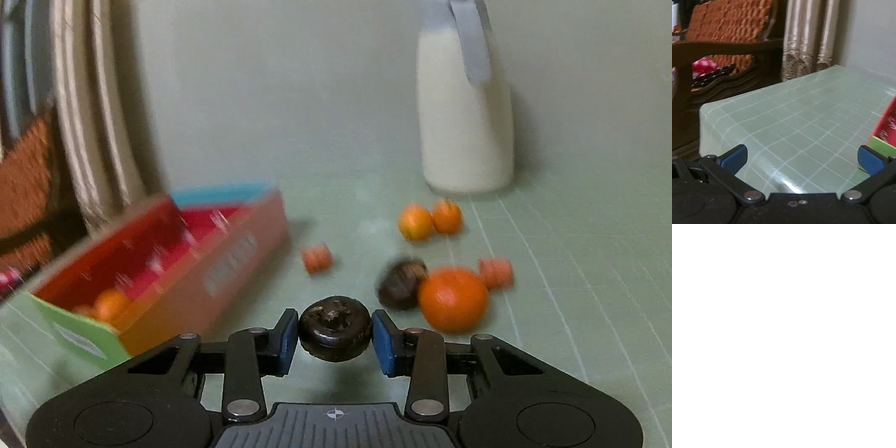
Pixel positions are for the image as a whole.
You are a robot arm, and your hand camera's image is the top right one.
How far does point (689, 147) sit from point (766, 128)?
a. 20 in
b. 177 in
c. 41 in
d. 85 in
a
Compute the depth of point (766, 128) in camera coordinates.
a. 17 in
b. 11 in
b
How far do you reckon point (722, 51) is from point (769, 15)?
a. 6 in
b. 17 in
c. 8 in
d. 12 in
d
